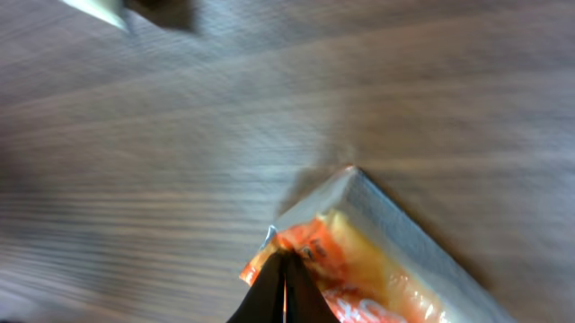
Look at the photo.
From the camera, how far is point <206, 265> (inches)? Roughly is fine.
approx. 6 in
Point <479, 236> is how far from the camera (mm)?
approx. 85 mm
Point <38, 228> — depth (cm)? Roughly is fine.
approx. 19 cm
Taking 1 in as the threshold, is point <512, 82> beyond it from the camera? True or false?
true
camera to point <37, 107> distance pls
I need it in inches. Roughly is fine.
approx. 5 in
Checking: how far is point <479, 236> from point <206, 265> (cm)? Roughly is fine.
approx. 12 cm
